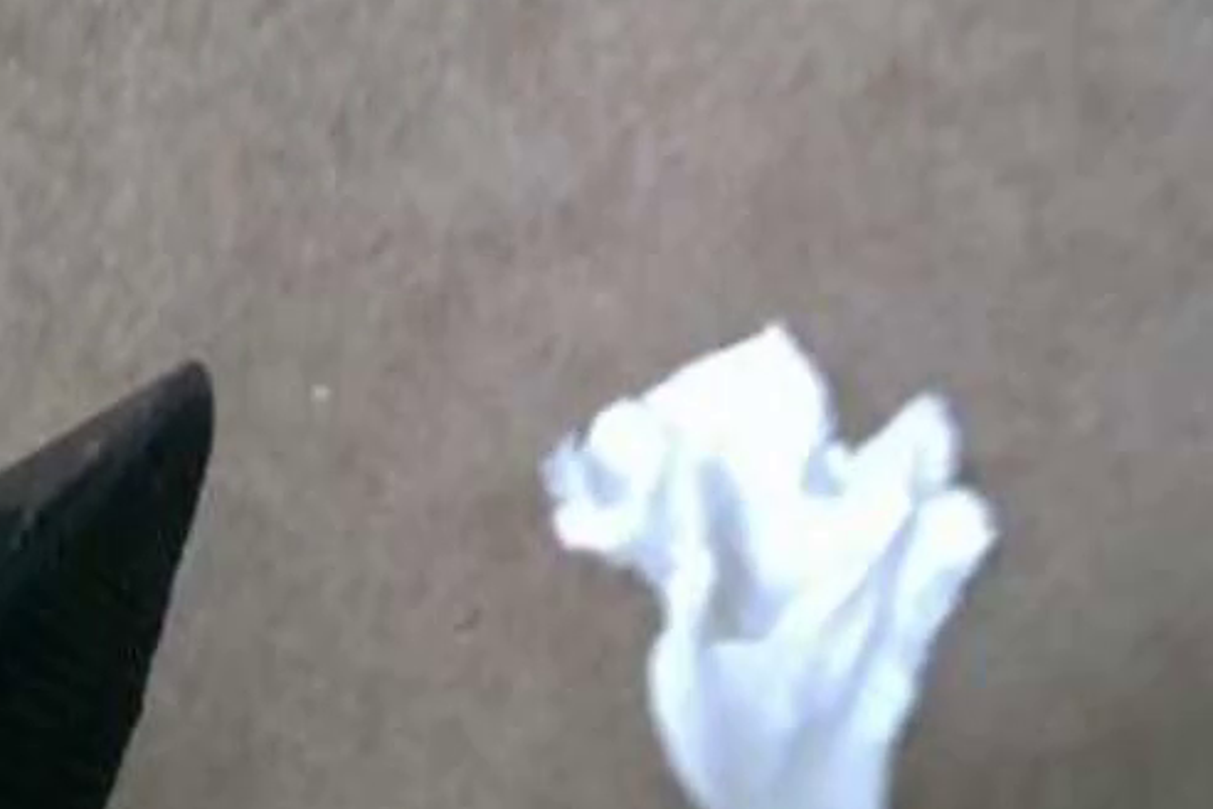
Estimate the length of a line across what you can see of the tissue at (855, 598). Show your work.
Actual size: about 8.0 cm
Opposite edges: (648, 699), (997, 530)
Apparent size = sqrt((997 - 648)^2 + (699 - 530)^2) = 388 px
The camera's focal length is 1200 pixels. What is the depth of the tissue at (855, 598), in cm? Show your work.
Depth = focal length * actual size / apparent size = 1200 * 8.0 / 388 = 24.7 cm
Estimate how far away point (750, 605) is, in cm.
25.6
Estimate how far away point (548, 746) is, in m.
0.249
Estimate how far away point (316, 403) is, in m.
0.279
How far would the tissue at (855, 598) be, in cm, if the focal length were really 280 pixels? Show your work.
Depth = focal length * actual size / apparent size = 280 * 8.0 / 388 = 5.8 cm
